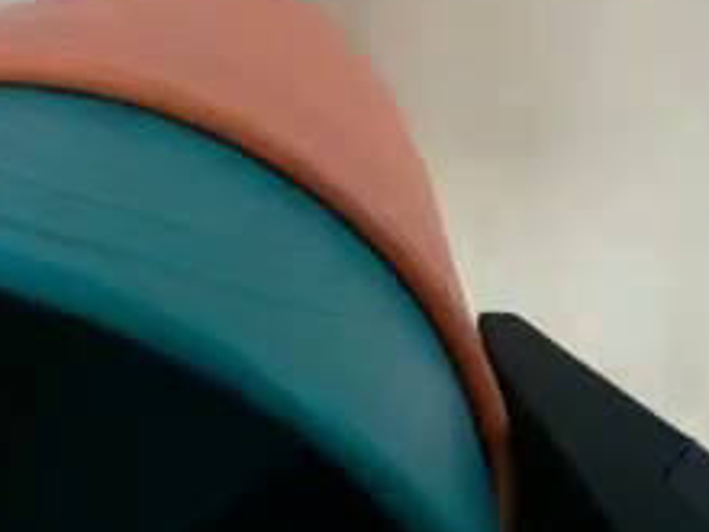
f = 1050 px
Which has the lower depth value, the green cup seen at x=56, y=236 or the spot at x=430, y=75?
the green cup seen at x=56, y=236
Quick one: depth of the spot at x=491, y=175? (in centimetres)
about 20.5 centimetres
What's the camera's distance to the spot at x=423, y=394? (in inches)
about 2.9 inches
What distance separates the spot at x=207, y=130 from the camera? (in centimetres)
about 8.1 centimetres
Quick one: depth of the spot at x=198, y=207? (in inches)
about 2.7 inches
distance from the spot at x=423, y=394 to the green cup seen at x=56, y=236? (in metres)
about 0.028 metres
